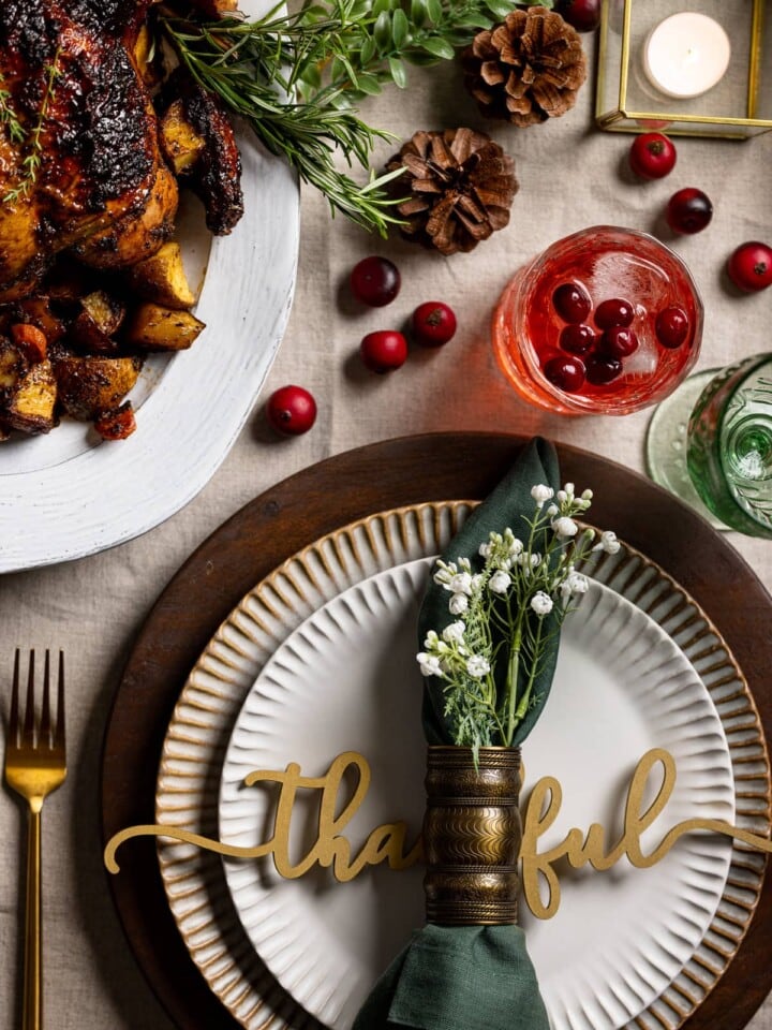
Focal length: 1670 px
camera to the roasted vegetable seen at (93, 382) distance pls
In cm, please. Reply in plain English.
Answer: I'd say 66.9 cm.
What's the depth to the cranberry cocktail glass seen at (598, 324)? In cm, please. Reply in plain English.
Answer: 70.6 cm or so.
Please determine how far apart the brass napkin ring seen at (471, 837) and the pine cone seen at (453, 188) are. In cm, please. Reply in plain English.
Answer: approx 27.3 cm
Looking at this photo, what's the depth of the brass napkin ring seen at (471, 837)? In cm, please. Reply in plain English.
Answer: Somewhere near 67.1 cm.
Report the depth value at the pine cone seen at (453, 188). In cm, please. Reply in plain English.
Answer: It's 71.4 cm away.
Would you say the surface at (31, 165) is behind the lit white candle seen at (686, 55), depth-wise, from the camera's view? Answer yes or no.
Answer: No.
